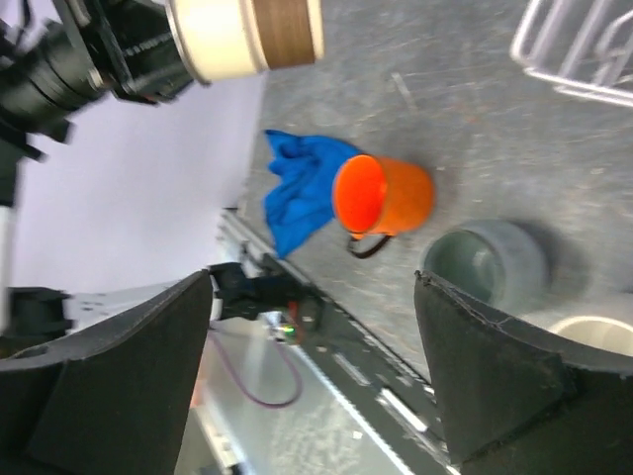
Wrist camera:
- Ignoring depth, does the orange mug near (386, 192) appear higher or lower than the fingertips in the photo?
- The orange mug near (386, 192) is higher in the photo.
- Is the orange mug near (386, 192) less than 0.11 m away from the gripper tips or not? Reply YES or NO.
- NO.
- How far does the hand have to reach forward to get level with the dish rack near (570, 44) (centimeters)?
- Estimated 26.3 cm.
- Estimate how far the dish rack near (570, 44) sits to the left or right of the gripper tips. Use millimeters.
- Estimate: 227 mm to the right.
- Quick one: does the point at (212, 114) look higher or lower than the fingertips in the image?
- In the image, the point at (212, 114) appears higher than the fingertips.
